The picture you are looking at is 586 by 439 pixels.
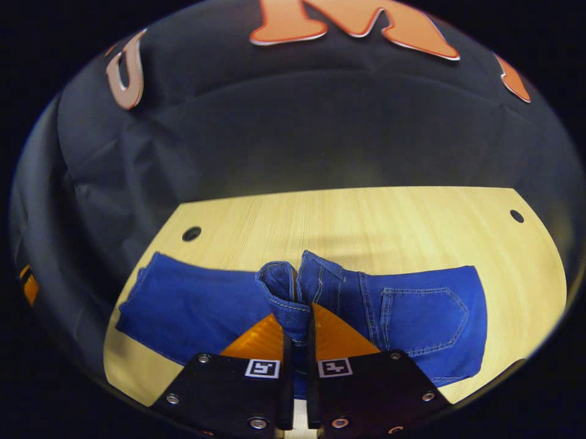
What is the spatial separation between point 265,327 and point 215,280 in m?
0.231

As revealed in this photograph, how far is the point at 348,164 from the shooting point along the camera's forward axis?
40.5 centimetres

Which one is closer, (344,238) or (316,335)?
(316,335)

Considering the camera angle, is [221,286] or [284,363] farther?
[221,286]

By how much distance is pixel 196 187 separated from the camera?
50.2cm

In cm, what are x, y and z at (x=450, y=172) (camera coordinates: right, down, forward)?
(39.2, -13.8, 36.0)

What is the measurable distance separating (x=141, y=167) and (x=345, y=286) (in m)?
0.619

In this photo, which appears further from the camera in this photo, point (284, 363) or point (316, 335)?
point (316, 335)

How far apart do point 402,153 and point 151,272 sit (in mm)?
620

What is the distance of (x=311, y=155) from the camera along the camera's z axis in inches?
15.59

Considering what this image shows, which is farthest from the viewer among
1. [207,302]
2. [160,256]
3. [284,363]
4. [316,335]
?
[160,256]

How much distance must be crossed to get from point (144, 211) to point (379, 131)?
709 mm

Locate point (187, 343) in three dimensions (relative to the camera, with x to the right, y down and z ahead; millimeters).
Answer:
(-161, 212, 208)

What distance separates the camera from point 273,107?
311 millimetres

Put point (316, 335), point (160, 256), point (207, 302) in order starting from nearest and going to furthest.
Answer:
point (316, 335) → point (207, 302) → point (160, 256)

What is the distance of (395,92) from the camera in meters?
0.246

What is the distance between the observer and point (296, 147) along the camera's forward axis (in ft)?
1.259

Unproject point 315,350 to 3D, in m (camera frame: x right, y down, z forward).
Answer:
(0.011, 0.074, 0.077)

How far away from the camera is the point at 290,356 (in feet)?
0.234

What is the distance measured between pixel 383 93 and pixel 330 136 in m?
0.149

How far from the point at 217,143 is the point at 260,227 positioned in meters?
0.236

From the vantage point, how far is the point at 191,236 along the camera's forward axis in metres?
0.435

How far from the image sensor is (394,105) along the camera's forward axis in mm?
270
